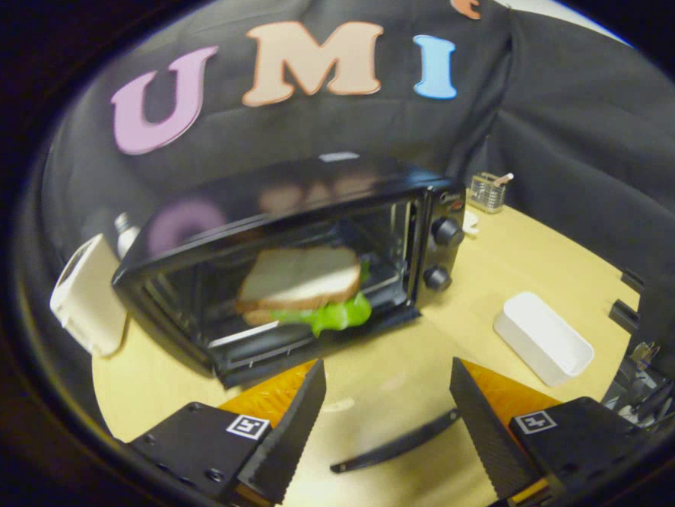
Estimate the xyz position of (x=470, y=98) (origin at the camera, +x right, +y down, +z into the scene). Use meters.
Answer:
(0.403, -0.622, 0.599)

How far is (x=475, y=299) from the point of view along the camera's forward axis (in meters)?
0.31

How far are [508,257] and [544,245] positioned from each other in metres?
0.14

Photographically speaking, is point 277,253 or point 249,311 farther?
point 277,253

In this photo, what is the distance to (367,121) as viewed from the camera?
0.58 m

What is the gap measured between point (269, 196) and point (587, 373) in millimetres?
424

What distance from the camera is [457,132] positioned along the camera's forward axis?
675 mm

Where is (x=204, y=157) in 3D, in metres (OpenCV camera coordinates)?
(-0.333, -0.260, 0.498)

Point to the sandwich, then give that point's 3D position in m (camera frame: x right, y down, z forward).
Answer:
(300, 282), at (-0.033, 0.029, 0.216)

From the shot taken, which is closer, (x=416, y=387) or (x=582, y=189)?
(x=416, y=387)

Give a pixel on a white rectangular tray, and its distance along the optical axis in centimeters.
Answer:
[543,337], 19.7 centimeters

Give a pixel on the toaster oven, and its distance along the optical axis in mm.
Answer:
(278,233), 162 mm

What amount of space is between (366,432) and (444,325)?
0.18 metres

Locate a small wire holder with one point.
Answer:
(487, 191)

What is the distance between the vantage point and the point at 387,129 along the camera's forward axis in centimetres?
60.8

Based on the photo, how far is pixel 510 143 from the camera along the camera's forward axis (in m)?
0.72

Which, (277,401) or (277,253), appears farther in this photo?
(277,253)

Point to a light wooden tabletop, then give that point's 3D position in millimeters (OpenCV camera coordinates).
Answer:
(521, 263), at (337, 18, 369)

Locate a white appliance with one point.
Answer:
(87, 298)

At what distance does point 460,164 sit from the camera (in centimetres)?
77.2

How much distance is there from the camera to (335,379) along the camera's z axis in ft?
0.79

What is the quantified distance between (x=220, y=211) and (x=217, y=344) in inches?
5.69

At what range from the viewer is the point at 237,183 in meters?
0.27
